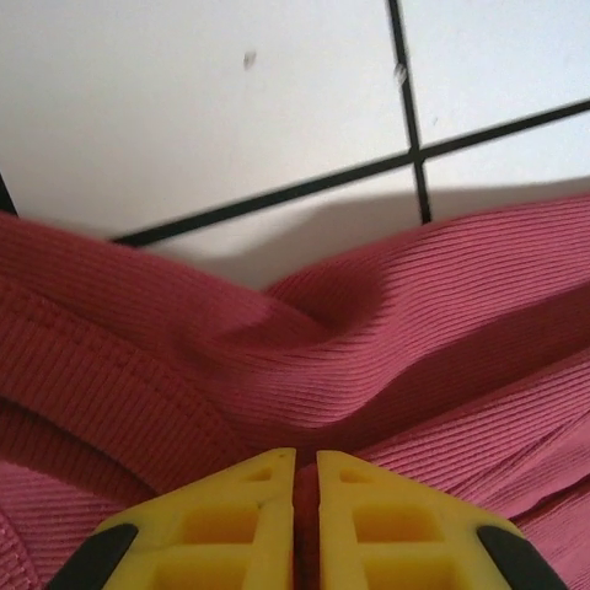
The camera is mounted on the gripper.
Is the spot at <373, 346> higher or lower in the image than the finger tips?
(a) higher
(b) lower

a

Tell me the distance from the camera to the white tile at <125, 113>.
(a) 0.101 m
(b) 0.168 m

a

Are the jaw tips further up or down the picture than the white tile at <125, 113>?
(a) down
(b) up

a

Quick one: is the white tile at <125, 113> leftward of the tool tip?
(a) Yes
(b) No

a

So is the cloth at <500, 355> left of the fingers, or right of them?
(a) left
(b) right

b

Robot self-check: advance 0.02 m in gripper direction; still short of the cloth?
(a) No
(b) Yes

b

